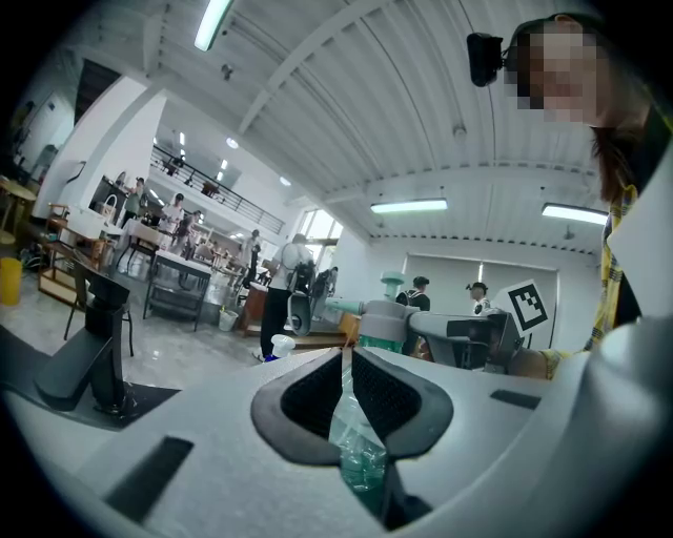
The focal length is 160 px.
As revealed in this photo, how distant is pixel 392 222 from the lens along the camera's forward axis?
3.361m

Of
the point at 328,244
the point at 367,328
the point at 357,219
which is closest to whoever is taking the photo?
the point at 367,328

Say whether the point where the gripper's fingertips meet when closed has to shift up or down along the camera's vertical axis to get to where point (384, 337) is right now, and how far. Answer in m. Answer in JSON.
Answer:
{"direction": "down", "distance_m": 0.035}

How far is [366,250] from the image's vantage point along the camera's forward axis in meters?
4.316

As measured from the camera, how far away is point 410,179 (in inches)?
76.28

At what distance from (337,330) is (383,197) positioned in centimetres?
293.0

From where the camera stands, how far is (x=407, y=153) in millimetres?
1652

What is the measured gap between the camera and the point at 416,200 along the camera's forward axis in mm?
2006

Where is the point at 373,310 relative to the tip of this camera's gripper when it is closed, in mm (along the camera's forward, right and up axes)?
(102, 38, -5)

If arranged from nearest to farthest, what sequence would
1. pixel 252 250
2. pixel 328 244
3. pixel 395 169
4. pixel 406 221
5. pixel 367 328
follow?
pixel 367 328 < pixel 395 169 < pixel 252 250 < pixel 406 221 < pixel 328 244

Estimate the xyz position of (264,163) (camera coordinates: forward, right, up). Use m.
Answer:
(2.178, -1.237, 1.718)

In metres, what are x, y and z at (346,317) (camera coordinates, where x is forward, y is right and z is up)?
(3.669, 0.151, -1.186)

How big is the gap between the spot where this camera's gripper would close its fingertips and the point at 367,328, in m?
0.101

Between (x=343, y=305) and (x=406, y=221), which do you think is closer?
(x=343, y=305)

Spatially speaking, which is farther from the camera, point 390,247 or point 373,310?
point 390,247

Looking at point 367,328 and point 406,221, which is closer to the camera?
point 367,328

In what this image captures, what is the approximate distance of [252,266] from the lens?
263.9 cm

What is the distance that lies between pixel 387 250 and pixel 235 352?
3.722 metres

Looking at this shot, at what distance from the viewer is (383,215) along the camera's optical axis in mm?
3236

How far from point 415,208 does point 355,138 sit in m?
1.264

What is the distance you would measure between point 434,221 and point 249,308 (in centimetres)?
357.0

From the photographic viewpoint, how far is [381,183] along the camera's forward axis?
2.244m

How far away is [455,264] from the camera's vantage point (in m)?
3.025

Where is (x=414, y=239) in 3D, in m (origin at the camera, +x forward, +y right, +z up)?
(3.612, 1.810, 0.707)

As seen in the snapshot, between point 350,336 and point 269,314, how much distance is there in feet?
6.973

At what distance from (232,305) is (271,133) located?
2.760 meters

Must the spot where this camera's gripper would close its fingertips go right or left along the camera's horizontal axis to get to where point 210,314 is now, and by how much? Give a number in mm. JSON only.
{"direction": "left", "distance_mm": 1875}
